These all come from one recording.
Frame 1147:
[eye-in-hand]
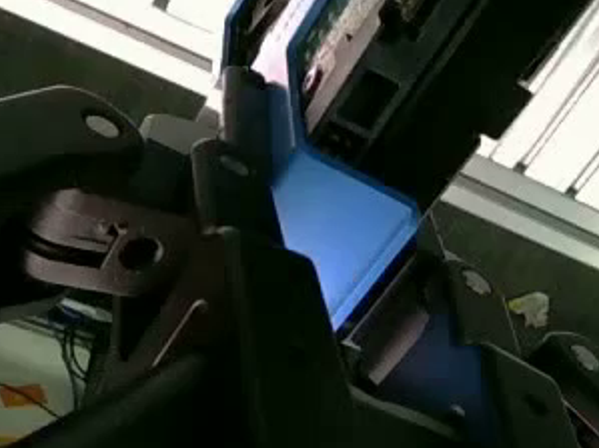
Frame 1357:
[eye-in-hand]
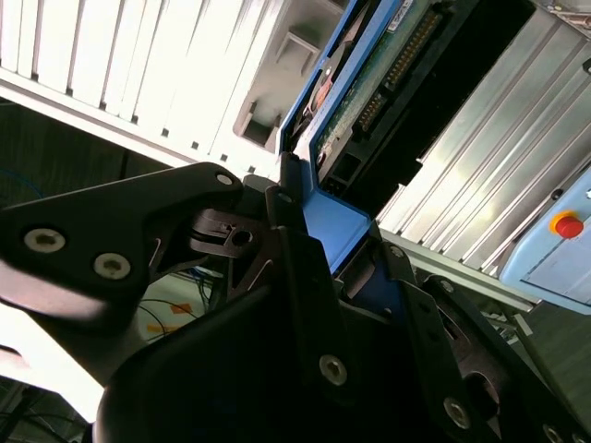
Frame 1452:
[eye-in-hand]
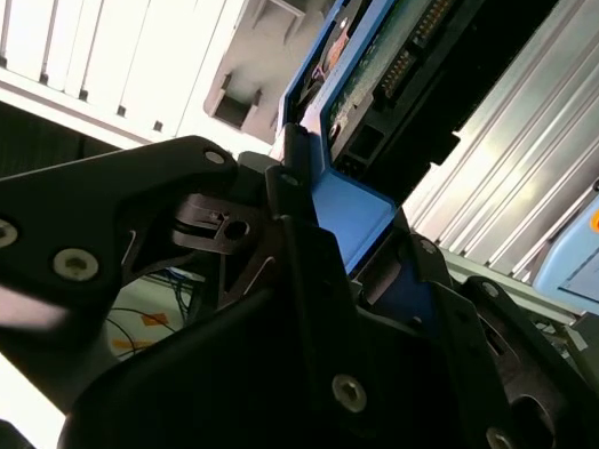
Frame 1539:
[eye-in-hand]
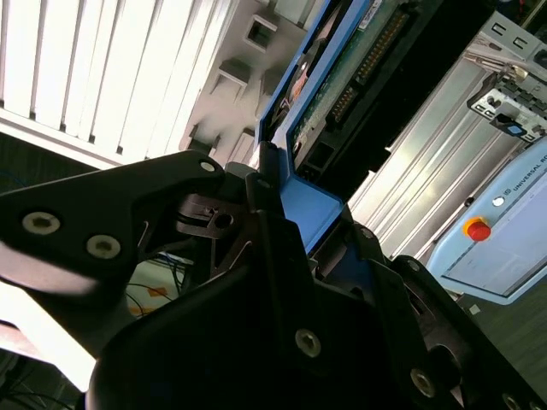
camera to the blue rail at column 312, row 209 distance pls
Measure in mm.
133 millimetres.
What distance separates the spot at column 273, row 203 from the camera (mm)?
111 millimetres.
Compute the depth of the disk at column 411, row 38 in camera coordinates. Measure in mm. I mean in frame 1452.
115 millimetres.
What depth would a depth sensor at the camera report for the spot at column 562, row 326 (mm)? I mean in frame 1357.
1810 millimetres.
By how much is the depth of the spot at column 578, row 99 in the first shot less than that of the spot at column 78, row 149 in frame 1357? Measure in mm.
871 millimetres.
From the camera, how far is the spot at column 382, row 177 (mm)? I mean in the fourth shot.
510 millimetres.
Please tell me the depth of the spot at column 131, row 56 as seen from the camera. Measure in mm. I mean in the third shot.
437 millimetres.
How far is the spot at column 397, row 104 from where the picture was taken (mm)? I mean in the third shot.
120 millimetres.
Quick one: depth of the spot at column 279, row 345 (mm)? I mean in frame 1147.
84 millimetres.
